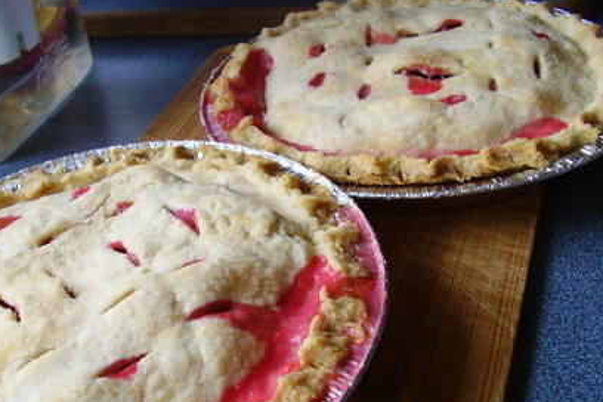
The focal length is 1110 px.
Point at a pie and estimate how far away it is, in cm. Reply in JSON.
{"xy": [418, 89], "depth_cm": 62.4}
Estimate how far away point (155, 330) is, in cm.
47.9
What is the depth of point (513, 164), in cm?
56.6
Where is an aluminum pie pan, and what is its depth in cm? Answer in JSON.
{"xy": [510, 178], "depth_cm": 56.3}
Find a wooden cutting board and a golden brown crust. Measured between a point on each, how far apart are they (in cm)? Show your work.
Wooden cutting board: pixel (430, 297), depth ≈ 54.1 cm
Golden brown crust: pixel (444, 163), depth ≈ 56.8 cm
Offset across the image ≈ 6.8 cm
Depth offset = 56.8 - 54.1 = 2.7 cm
Total distance = √(offset across the image² + depth offset²) = √(6.8² + 2.7²) = 7.3 cm
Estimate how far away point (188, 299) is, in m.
0.489
